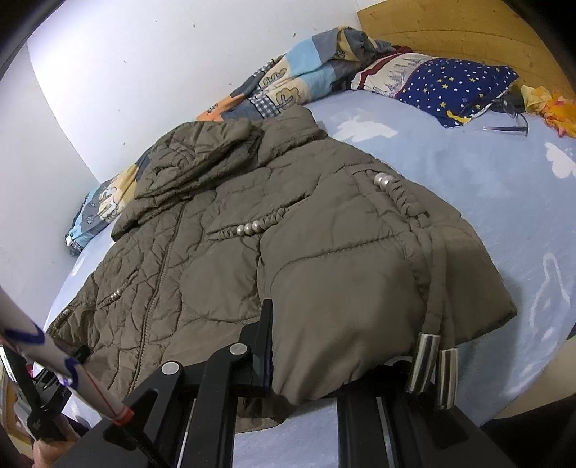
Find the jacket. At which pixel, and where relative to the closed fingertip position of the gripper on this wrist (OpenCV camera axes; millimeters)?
(252, 252), offset (-29, -33, 63)

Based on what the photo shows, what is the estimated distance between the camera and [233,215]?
9.46 inches

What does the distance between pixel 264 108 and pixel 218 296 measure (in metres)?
0.660

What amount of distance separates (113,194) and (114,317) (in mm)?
787

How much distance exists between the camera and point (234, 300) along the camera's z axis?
0.547 feet

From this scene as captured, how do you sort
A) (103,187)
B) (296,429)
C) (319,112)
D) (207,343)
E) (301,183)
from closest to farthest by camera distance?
1. (296,429)
2. (207,343)
3. (301,183)
4. (319,112)
5. (103,187)

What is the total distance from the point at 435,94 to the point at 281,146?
14.75 inches

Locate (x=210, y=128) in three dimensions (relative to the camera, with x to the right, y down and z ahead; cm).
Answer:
(-14.8, -23.9, 38.0)

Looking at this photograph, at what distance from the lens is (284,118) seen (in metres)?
0.383

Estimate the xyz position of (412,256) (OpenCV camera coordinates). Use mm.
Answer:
(44, 3, 68)

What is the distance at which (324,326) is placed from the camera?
0.065 metres

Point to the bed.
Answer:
(486,187)

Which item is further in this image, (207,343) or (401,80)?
(401,80)

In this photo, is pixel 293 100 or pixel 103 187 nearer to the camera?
pixel 293 100

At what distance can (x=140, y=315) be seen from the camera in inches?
7.80

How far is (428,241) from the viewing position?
6.8cm

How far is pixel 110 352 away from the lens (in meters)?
0.182

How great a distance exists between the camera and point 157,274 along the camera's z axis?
23.4cm

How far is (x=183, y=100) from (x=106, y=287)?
1.086 meters
